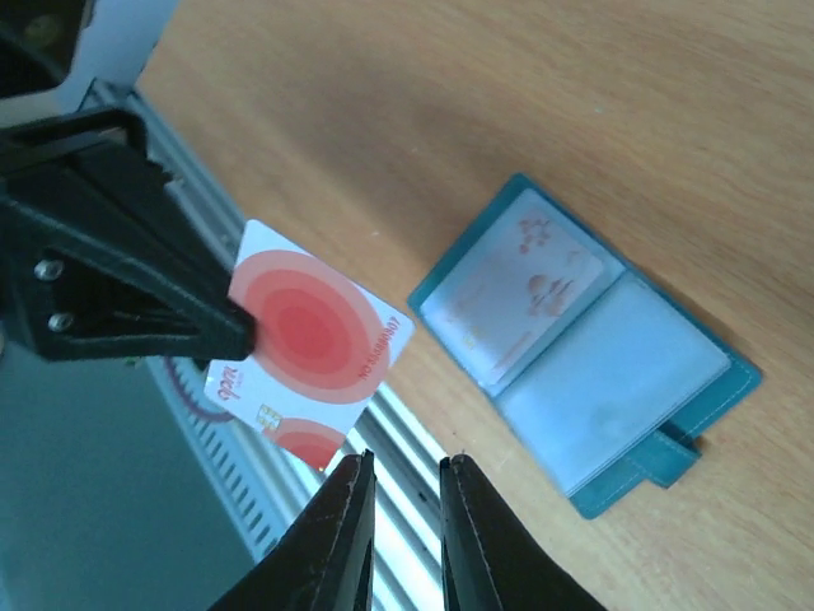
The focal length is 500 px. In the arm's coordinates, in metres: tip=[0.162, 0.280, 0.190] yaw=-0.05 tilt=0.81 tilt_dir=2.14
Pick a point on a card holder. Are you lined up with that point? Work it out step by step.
Card holder: at (617, 378)
Going straight down, the gripper lands at: (587, 429)
Error right in the image ≈ 0.014 m
Error up in the image ≈ 0.023 m
Image right, in the arm's axes = (cos(yaw), sin(yaw)) = (cos(-0.05), sin(-0.05)) = (0.999, -0.050)
Image up, in the arm's axes = (-sin(yaw), cos(yaw)) = (0.050, 0.999)
Move = error right × image right + error up × image up = 0.014 × (0.999, -0.050) + 0.023 × (0.050, 0.999) = (0.015, 0.022) m
Target = tip + move = (0.162, 0.280) + (0.015, 0.022) = (0.177, 0.302) m
Distance to move = √(0.015² + 0.022²) = 0.027 m
Lined up (within 0.02 m)? 0.027 ≥ 0.02, so no
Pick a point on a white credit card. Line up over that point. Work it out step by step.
White credit card: at (332, 340)
Going straight down, the gripper lands at: (587, 429)
Error right in the image ≈ -0.042 m
Error up in the image ≈ 0.031 m
Image right, in the arm's axes = (cos(yaw), sin(yaw)) = (cos(-0.05), sin(-0.05)) = (0.999, -0.050)
Image up, in the arm's axes = (-sin(yaw), cos(yaw)) = (0.050, 0.999)
Move = error right × image right + error up × image up = -0.042 × (0.999, -0.050) + 0.031 × (0.050, 0.999) = (-0.040, 0.033) m
Target = tip + move = (0.162, 0.280) + (-0.040, 0.033) = (0.122, 0.313) m
Distance to move = √((-0.040)² + 0.033²) = 0.052 m
Lined up to begin with (within 0.02 m)? 0.052 ≥ 0.02, so no
